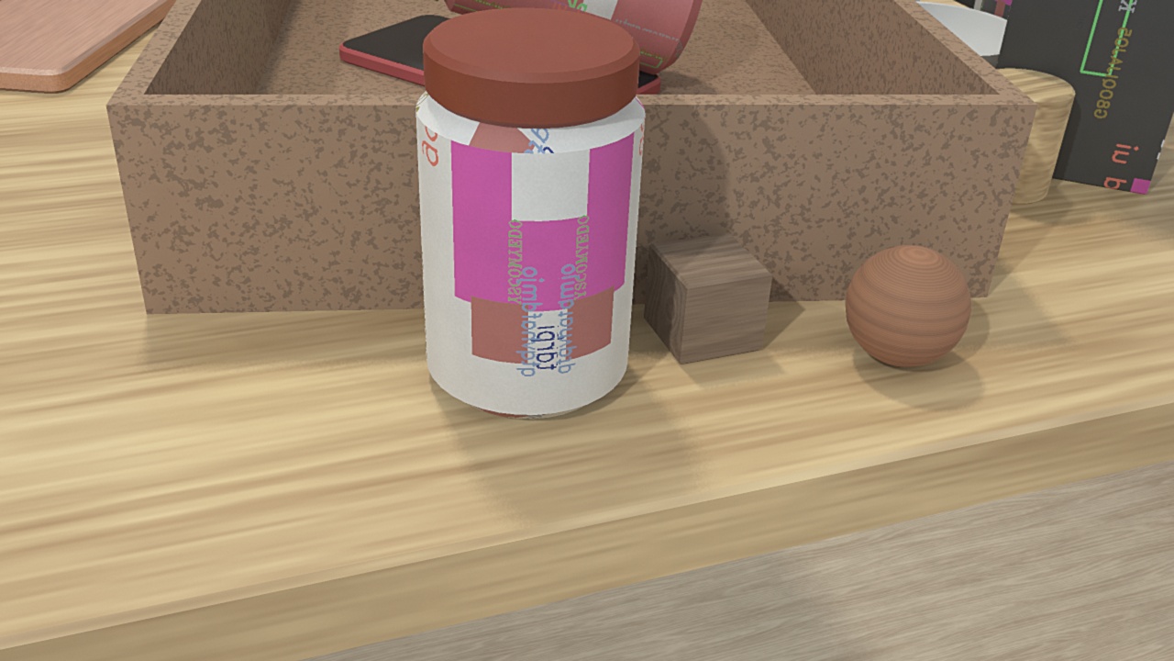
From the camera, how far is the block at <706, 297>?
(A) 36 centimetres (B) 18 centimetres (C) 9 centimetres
A
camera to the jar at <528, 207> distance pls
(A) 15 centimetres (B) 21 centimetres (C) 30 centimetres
C
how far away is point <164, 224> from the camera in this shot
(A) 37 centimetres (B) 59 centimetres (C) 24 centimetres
A
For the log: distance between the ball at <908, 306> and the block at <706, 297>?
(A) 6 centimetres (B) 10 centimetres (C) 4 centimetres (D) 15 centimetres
A
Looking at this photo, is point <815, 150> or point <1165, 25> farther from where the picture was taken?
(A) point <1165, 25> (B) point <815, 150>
A
